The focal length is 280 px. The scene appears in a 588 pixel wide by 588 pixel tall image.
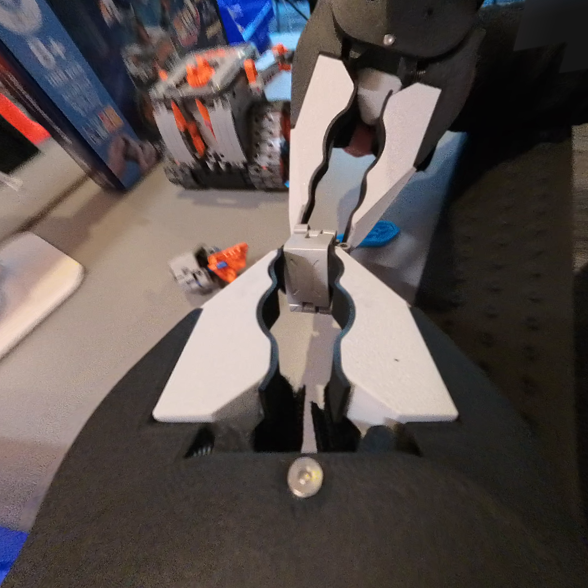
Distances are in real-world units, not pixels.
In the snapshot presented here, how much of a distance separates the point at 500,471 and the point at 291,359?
0.585 ft

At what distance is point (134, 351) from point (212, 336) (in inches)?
8.50

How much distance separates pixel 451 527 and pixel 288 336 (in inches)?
7.67

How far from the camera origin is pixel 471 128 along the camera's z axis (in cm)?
27.8

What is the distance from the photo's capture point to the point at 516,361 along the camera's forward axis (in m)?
0.172

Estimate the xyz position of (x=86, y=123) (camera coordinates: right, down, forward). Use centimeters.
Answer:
(-23.9, -19.8, 33.2)

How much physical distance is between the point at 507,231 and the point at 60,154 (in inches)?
26.72

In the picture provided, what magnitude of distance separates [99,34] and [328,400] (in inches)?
17.76

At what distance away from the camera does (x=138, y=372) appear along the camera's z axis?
0.075 m

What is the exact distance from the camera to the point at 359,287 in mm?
102

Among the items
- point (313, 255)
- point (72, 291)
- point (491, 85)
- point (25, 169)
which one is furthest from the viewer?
point (25, 169)

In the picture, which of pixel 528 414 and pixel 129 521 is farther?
pixel 528 414

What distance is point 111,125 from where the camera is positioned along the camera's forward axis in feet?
1.165

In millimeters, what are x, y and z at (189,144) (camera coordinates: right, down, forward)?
(-114, -166, 312)

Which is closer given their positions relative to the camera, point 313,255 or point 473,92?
point 313,255

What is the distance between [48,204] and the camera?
1.397 ft

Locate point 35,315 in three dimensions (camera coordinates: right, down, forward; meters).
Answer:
(-0.265, 0.021, 0.308)

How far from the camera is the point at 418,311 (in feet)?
0.296

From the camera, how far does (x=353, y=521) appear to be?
0.045 meters

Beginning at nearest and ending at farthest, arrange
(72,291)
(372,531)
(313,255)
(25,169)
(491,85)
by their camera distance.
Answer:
1. (372,531)
2. (313,255)
3. (491,85)
4. (72,291)
5. (25,169)

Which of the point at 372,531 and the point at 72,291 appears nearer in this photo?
the point at 372,531

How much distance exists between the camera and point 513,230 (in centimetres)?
21.6

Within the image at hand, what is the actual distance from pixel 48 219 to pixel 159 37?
0.288 m
